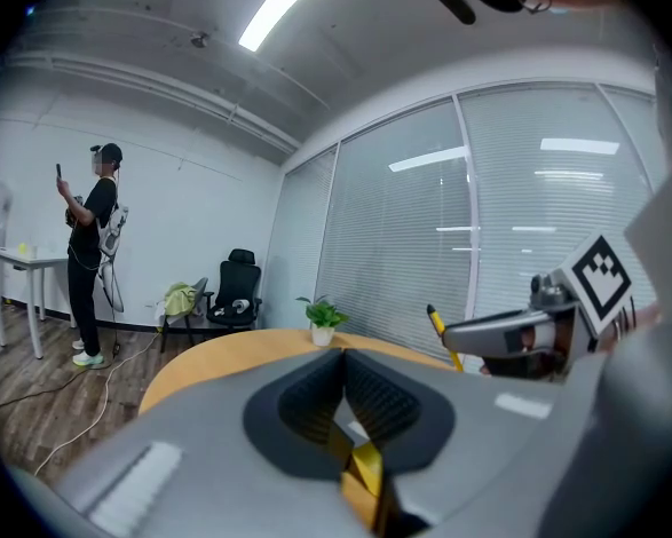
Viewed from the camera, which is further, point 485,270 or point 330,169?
point 330,169

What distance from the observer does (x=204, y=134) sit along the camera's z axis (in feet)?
5.16

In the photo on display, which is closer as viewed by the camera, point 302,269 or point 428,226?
point 428,226

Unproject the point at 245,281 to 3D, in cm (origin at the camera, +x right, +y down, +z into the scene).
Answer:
(-114.2, 15.7, 204.2)

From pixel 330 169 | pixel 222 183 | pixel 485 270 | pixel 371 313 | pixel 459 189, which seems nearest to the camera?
pixel 485 270

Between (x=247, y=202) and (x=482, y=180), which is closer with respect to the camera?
(x=482, y=180)

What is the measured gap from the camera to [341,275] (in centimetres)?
123.8

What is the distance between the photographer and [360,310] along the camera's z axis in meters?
1.09

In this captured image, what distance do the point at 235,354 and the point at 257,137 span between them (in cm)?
285.7

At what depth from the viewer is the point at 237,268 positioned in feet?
6.61

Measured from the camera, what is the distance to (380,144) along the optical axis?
1.14 m

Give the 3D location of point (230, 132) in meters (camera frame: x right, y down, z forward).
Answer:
(-1.483, -1.903, 1.799)

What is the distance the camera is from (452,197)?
0.76 meters

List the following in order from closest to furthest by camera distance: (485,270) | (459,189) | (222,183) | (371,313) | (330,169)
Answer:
(485,270) < (459,189) < (371,313) < (330,169) < (222,183)

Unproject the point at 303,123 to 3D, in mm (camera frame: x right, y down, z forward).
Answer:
(-505, -2265, 2164)

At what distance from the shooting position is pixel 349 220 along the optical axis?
1.25m

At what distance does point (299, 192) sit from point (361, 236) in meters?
1.13

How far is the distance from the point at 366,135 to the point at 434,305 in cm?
143.6

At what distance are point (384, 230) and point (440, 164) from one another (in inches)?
20.79

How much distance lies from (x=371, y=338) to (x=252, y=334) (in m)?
0.68

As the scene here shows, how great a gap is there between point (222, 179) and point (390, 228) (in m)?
2.20

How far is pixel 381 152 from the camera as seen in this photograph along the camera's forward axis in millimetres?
1120

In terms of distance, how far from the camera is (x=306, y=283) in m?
1.51
